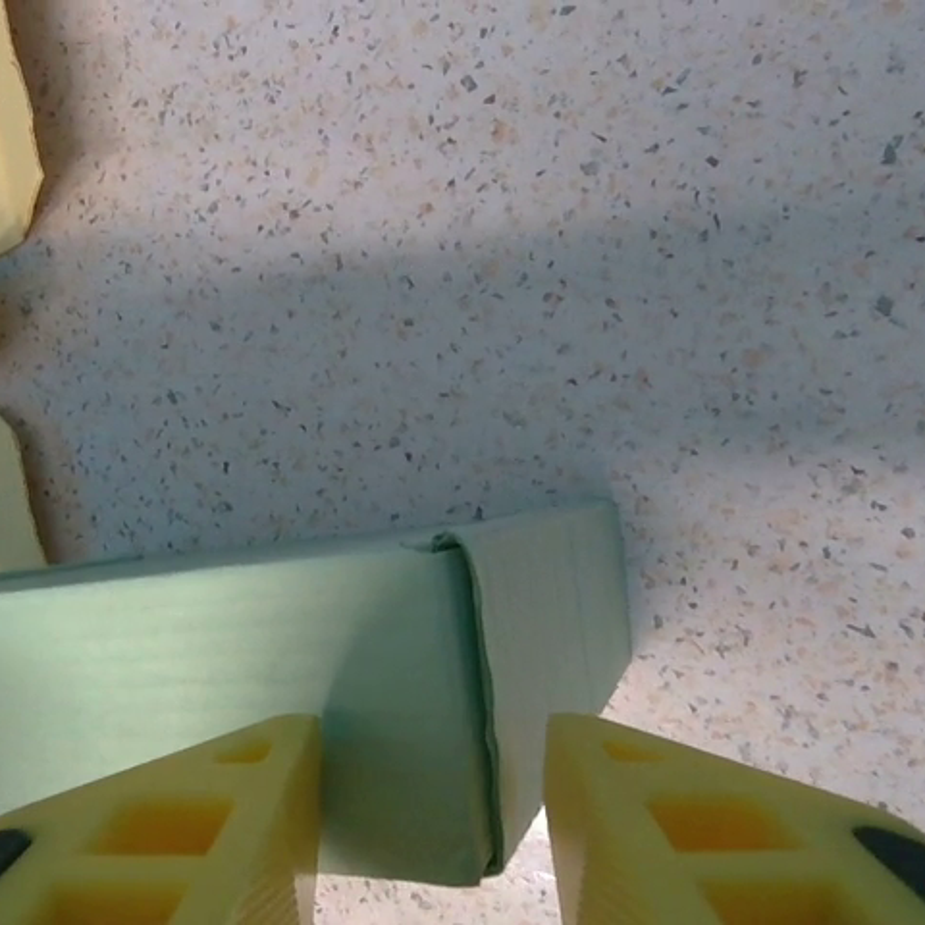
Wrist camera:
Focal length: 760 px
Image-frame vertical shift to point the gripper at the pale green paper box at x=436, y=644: up
